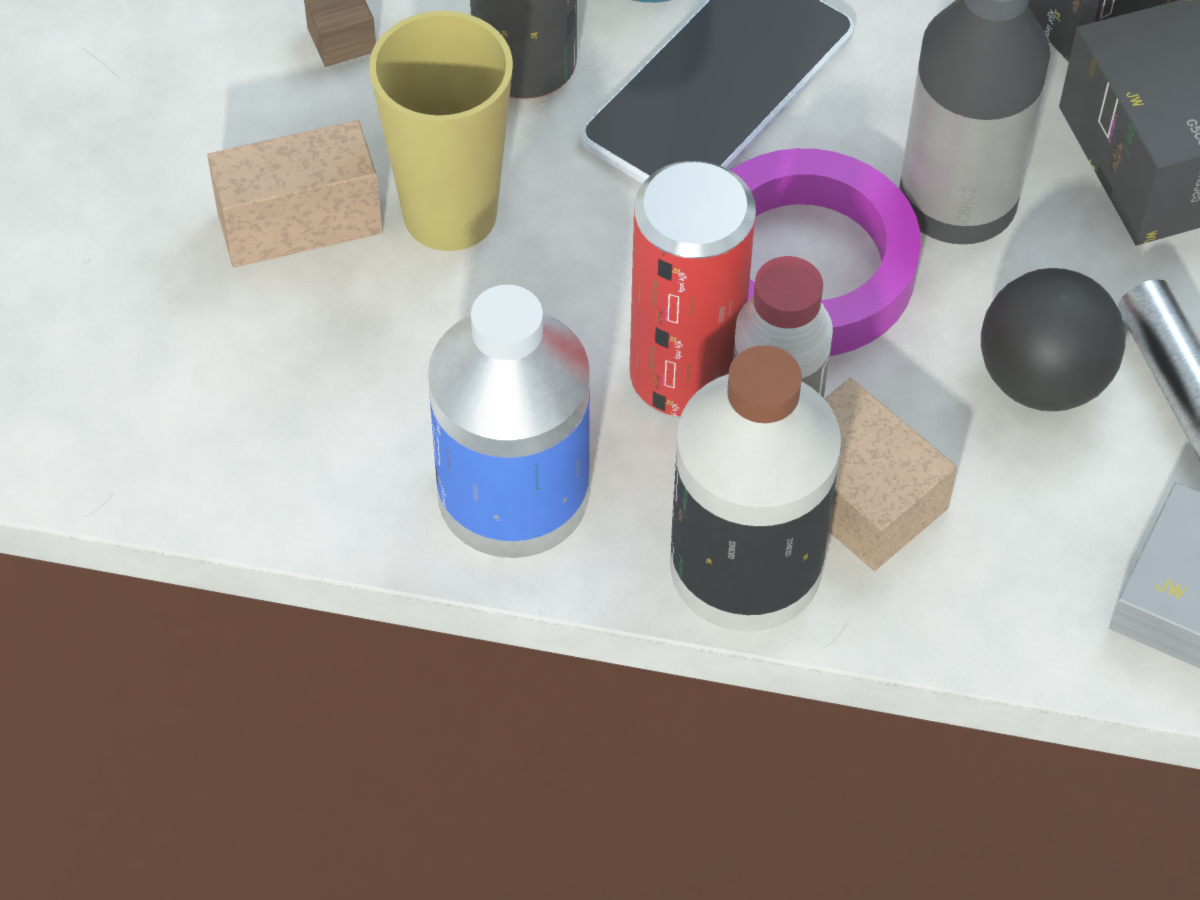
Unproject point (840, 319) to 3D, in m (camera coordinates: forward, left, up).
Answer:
(1.314, -0.113, 0.062)

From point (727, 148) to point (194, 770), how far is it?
39.73 inches

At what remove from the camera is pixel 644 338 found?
127.0 cm

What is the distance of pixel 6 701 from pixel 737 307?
1.18 metres

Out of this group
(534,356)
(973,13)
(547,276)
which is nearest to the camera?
(534,356)

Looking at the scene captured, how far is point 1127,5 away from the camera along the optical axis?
1.40m

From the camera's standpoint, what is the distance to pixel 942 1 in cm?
145.4

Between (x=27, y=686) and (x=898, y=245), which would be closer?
(x=898, y=245)

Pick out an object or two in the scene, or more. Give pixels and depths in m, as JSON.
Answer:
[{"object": "block", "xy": [340, 29], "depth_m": 1.407}, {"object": "cup", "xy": [444, 148], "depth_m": 1.285}]

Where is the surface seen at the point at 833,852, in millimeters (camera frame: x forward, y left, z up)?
(2194, -184, -317)

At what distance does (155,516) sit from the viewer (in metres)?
1.28

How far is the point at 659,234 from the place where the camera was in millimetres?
1204

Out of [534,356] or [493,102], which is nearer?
[534,356]

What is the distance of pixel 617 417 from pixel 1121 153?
28.0 centimetres

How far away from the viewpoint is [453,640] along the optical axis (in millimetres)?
2294

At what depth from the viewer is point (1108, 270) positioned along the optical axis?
1361 millimetres

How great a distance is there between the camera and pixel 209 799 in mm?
2214

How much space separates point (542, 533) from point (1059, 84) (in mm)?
382
